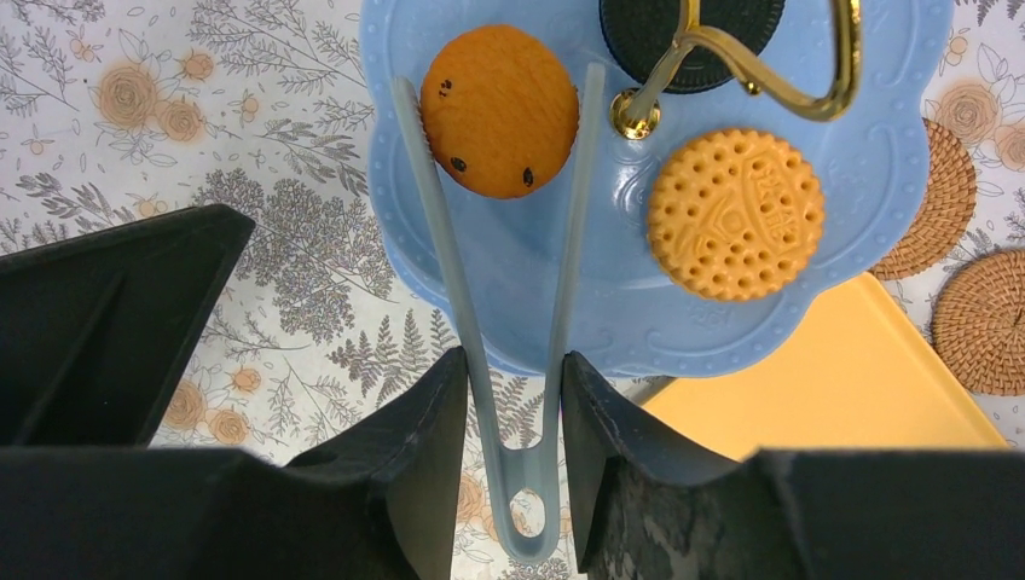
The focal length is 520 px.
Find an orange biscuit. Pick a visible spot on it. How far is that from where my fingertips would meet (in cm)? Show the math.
Where the fingertips would meet: at (514, 360), depth ≈ 14.9 cm
Orange biscuit: at (737, 202), depth ≈ 14.1 cm
Forward = object depth − fingertip depth = 14.1 − 14.9 = -0.8 cm
Right of the fingertips ≈ 6.0 cm
Down from the fingertips ≈ -4.4 cm
Total distance = √(forward² + right² + down²) = √((-0.8)² + 6.0² + (-4.4)²) = 7.5 cm
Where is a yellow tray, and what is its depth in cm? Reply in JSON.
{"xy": [856, 387], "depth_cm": 35.4}
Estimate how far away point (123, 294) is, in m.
0.137
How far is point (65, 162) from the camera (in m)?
0.367
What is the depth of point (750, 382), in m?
0.357
